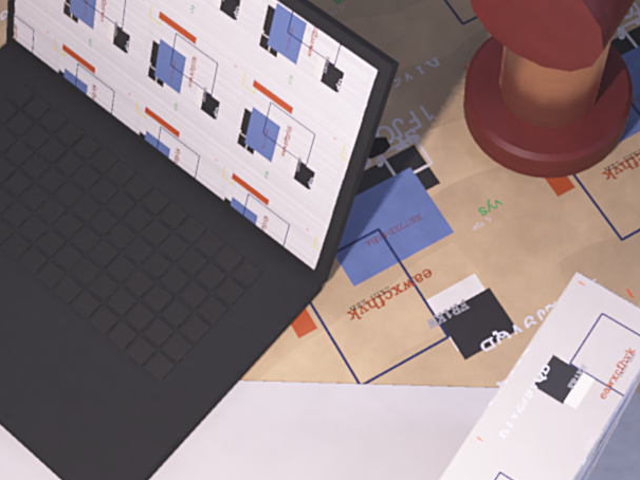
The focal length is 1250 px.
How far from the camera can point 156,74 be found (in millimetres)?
935

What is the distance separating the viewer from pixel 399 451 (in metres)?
0.886

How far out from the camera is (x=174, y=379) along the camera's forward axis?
2.978ft

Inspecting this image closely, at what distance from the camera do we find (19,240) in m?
0.962

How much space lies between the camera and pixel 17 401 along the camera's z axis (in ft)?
2.981

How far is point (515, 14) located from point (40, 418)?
43.7cm

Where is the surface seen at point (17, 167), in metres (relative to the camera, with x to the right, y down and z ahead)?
(-0.237, -0.057, 0.990)

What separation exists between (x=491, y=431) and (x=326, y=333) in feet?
1.137

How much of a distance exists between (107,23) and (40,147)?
120 millimetres

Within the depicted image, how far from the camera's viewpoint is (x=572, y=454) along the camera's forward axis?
58.5cm

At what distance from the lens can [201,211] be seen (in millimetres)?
963

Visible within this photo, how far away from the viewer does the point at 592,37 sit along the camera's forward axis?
78.7 centimetres

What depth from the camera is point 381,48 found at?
1.031m

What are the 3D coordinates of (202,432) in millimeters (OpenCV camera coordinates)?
(-84, 139, 902)

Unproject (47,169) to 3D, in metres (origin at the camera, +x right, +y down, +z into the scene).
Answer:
(-0.214, -0.055, 0.987)
